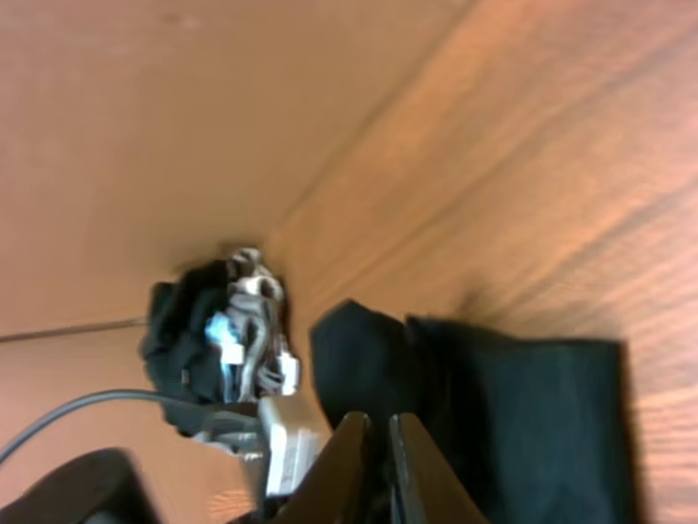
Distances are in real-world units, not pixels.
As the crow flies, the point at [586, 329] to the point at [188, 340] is 51.8 cm.
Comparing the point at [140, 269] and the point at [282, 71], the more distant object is the point at [140, 269].
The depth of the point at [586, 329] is 34.8 cm.
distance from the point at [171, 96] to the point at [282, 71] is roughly 10.9 cm
